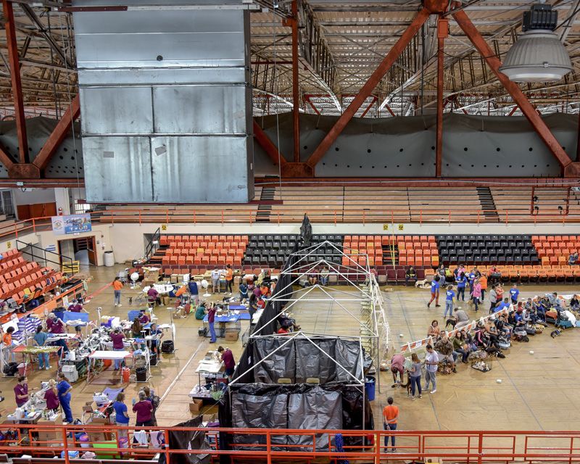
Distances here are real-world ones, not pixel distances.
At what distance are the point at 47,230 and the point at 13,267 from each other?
4309 millimetres

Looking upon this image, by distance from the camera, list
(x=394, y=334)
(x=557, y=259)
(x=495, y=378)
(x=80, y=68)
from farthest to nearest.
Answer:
(x=557, y=259) > (x=394, y=334) > (x=495, y=378) > (x=80, y=68)

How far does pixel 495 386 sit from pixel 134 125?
11.5 metres

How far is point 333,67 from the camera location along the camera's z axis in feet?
89.9

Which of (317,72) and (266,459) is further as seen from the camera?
(317,72)

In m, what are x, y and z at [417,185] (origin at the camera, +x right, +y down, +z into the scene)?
(2.23, -0.82, 9.31)

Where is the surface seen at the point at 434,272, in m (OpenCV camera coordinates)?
(6.74, 1.88, 24.78)

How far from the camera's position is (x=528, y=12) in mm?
6156

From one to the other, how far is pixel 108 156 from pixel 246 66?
265 cm

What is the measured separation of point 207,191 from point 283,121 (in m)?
2.60

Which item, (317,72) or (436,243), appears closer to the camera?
(317,72)

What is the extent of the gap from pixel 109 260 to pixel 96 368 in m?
13.9

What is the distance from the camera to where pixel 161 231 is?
93.8 ft

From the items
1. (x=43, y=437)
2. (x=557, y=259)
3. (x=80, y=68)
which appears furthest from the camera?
(x=557, y=259)

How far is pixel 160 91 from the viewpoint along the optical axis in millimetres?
8250

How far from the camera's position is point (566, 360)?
51.9 ft

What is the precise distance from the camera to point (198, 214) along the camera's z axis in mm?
30203

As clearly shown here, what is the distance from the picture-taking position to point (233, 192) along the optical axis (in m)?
8.50

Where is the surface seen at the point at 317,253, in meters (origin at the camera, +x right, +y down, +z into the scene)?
(1.36, 1.04, 25.95)

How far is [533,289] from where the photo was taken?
77.2 ft

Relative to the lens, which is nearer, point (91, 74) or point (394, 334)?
point (91, 74)

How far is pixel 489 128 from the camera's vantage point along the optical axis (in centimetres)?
954

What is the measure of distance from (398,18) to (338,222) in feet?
42.0
